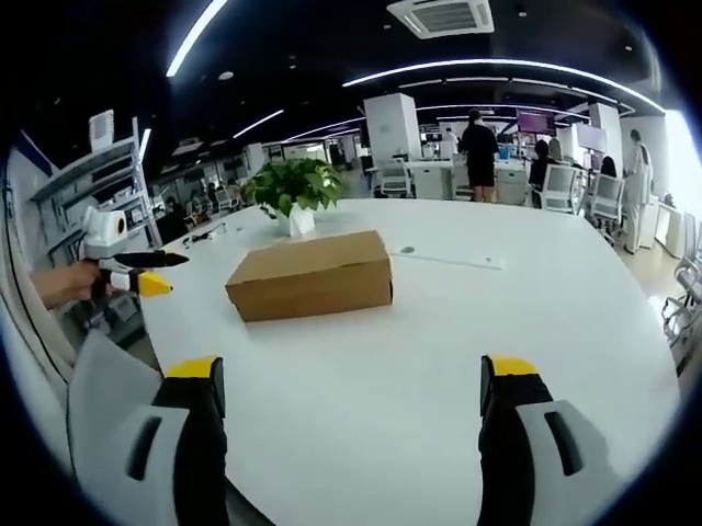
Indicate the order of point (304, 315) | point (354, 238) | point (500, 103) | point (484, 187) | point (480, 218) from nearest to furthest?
point (304, 315)
point (354, 238)
point (480, 218)
point (484, 187)
point (500, 103)

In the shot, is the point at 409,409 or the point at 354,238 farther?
the point at 354,238

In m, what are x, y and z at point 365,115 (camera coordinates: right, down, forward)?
(0.360, -3.671, 5.082)

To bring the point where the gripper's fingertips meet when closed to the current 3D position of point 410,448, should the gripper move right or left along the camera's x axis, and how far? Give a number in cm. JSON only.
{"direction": "right", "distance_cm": 4.9}

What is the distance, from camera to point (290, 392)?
0.260 m

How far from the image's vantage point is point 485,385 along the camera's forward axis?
79 millimetres

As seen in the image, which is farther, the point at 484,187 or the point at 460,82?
the point at 460,82

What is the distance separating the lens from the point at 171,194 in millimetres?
4467

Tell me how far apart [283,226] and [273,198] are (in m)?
0.139

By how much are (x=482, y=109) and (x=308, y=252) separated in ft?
21.796

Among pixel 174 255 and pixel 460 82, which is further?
pixel 460 82

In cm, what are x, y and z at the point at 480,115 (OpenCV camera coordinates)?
(154.9, -172.4, 205.4)

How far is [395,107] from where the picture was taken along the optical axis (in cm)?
458.8

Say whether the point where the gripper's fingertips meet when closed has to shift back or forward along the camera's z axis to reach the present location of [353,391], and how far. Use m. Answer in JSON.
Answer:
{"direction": "forward", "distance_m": 0.126}

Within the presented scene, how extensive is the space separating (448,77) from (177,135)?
6055 millimetres

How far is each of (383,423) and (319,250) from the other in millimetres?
326

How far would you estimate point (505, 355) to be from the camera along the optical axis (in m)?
0.246

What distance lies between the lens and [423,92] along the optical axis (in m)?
4.488

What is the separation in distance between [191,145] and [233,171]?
151.7 cm

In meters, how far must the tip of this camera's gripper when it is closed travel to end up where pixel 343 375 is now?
0.183

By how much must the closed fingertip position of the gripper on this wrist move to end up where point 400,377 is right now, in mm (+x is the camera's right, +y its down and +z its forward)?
(51, 95, 134)

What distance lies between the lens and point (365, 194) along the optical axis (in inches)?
184.93

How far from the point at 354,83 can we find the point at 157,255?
4.742m

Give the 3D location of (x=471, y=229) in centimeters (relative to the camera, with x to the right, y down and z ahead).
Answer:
(37.8, -9.4, 65.9)

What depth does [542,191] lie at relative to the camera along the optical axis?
1.708 m

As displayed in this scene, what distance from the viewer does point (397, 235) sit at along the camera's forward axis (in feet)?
2.324

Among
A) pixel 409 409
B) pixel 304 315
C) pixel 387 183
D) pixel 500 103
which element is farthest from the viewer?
pixel 500 103
